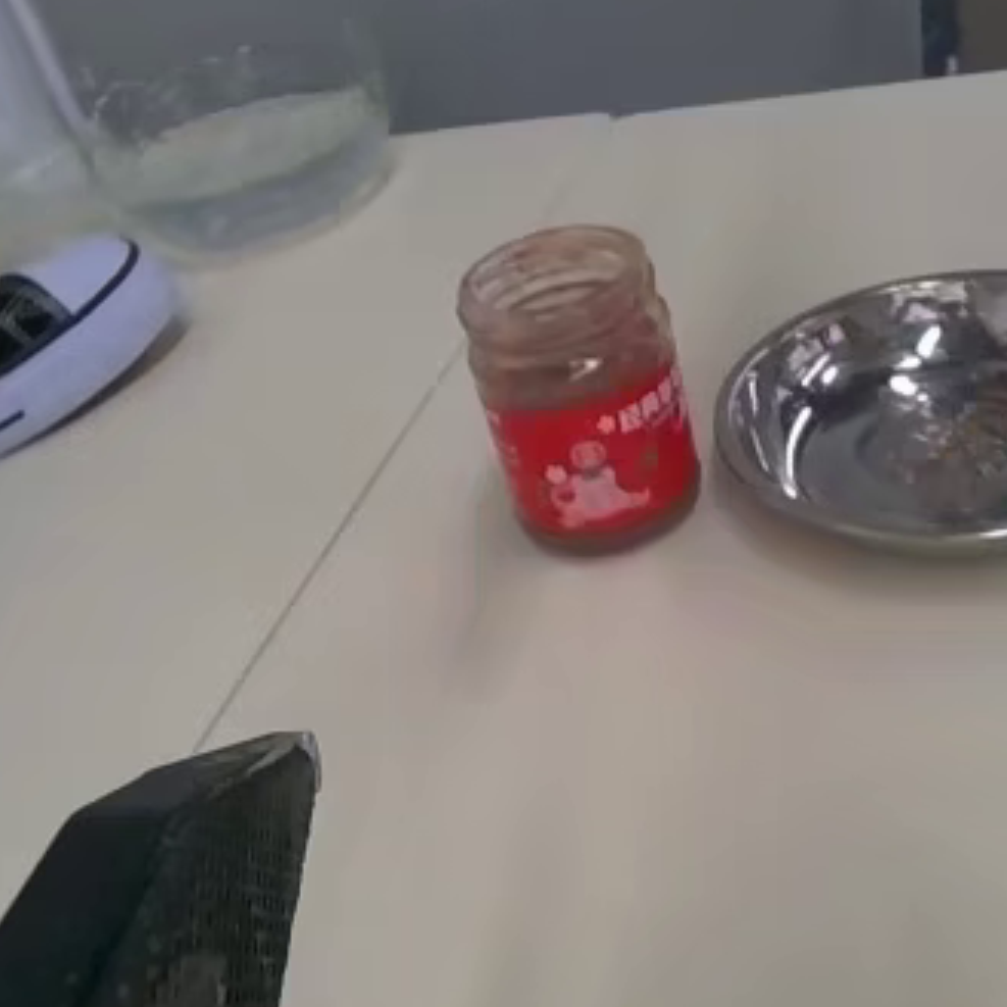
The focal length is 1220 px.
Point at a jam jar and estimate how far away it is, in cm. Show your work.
Position in the image: (561, 310)
Edges: (537, 233), (630, 543)
Apparent size = sqrt((630 - 537)**2 + (543 - 233)**2) = 324 px
True size ~ 9.0 cm
Depth = focal length * true size / apparent size = 1220 * 9.0 / 324 = 33.9 cm
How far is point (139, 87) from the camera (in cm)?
68.2
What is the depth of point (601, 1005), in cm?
24.5
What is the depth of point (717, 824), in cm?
27.5
